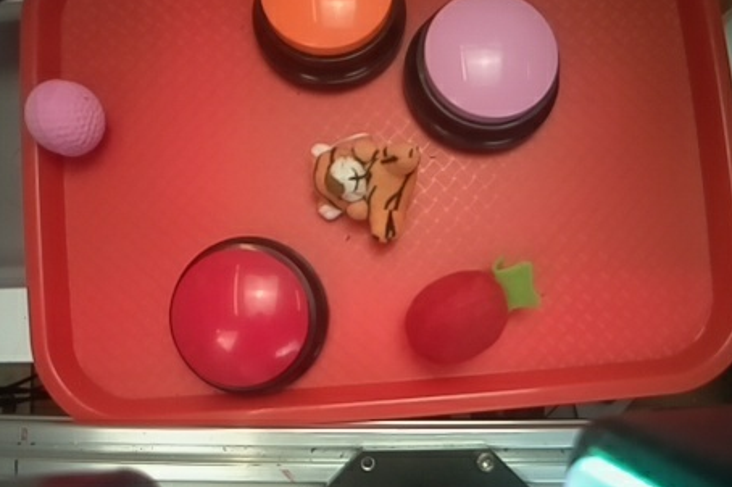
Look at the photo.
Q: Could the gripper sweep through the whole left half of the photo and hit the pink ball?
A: yes
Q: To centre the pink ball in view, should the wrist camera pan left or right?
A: left
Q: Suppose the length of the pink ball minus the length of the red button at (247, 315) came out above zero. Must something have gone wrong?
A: yes
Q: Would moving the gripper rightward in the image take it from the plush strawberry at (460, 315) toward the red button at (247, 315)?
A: no
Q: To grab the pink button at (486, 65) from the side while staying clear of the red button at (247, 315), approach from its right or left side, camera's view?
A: right
